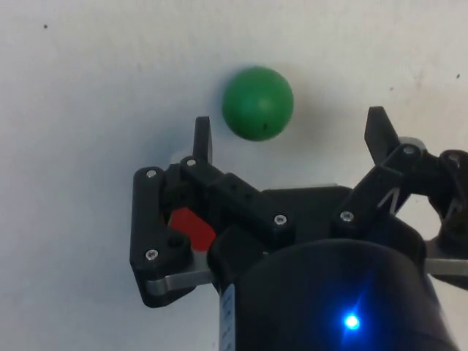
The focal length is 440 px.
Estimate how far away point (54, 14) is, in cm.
25.8
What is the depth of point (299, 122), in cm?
30.4
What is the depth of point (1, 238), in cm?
37.1
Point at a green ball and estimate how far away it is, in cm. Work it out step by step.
Location: (257, 102)
Endpoints: (257, 66), (257, 140)
Apparent span = 140 - 66 = 74 px
Physical span ≈ 4.5 cm
Distance = focal length × physical span / apparent span = 440 × 4.5 / 74 = 26.8 cm
